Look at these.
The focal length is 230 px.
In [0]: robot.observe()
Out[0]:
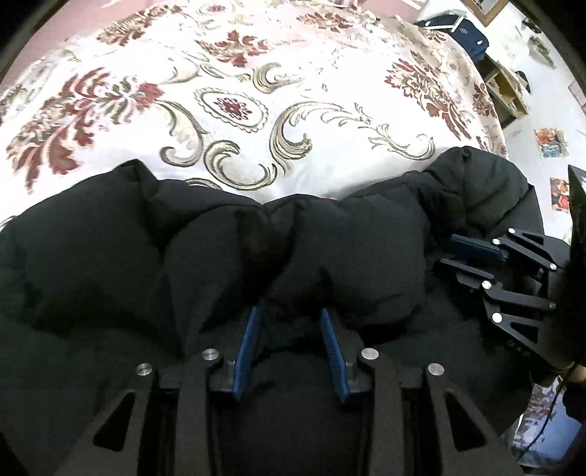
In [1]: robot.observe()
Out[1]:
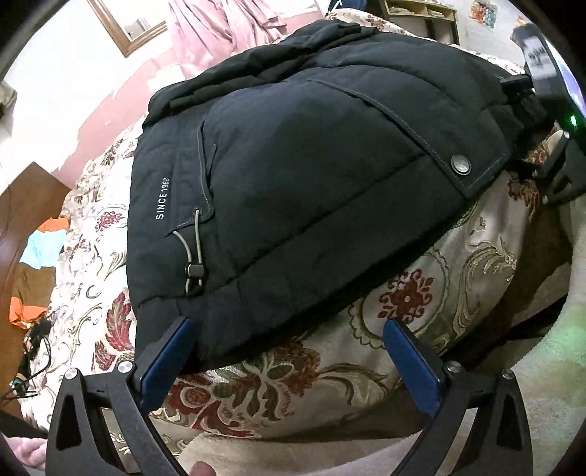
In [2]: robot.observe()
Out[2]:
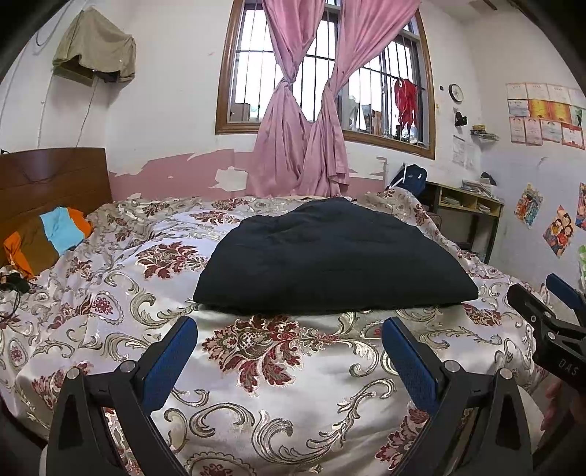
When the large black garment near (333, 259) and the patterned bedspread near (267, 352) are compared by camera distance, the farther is the large black garment.
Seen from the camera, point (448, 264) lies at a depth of 369 millimeters.
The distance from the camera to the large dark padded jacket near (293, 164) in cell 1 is 116 millimeters.
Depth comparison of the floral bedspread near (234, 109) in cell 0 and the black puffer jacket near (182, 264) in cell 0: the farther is the floral bedspread.
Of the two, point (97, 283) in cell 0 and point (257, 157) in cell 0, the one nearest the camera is point (97, 283) in cell 0.
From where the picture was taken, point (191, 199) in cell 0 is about 114 millimeters away.
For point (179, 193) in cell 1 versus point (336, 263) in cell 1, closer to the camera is point (336, 263) in cell 1.
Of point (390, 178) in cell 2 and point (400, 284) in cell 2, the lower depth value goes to point (400, 284) in cell 2.
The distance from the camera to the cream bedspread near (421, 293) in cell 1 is 96 millimeters.
